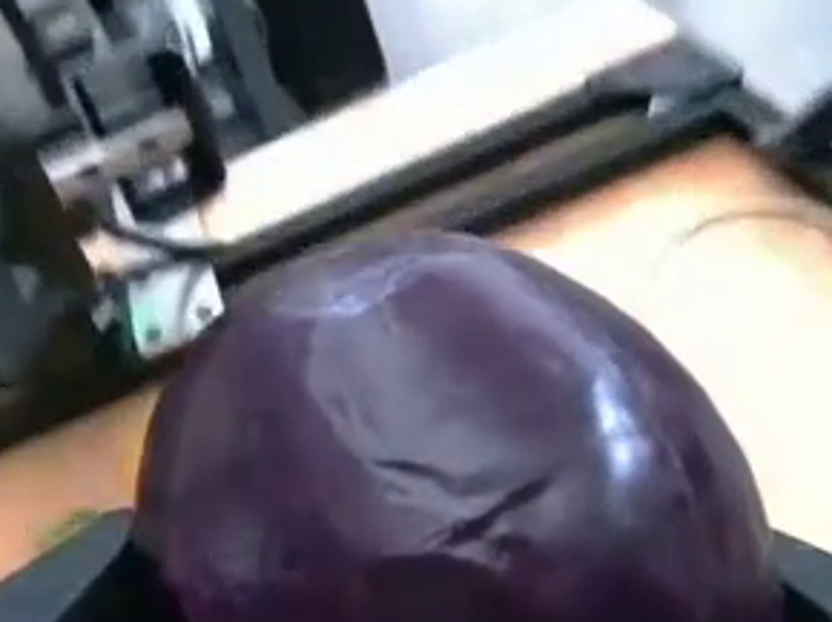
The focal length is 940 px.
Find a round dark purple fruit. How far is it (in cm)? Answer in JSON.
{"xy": [457, 571], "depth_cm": 7.4}
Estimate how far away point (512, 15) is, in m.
2.459
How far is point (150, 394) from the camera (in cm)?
50.5
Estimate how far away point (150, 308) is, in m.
0.514
